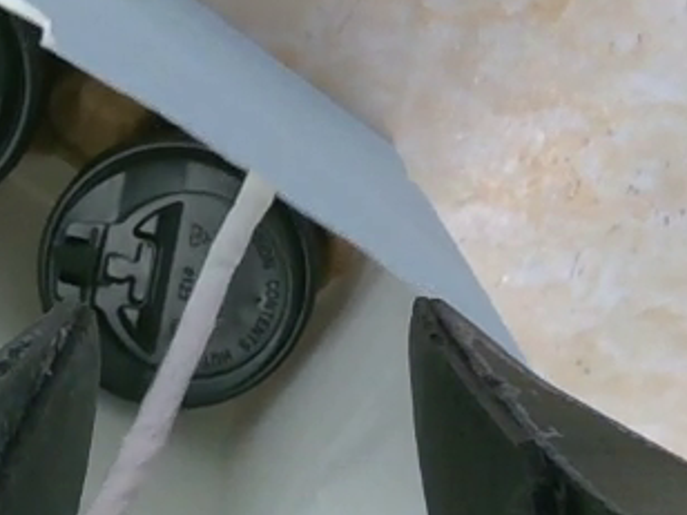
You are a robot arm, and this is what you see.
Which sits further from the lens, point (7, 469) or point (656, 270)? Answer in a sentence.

Point (656, 270) is more distant.

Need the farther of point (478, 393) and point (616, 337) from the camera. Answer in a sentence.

Point (616, 337) is further away.

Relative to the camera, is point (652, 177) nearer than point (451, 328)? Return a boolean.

False

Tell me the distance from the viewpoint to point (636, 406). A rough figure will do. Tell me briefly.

About 0.45 m from the camera.

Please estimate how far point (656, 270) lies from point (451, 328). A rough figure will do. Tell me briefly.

Approximately 0.33 m.

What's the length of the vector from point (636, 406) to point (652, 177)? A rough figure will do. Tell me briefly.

Somewhere around 0.11 m.

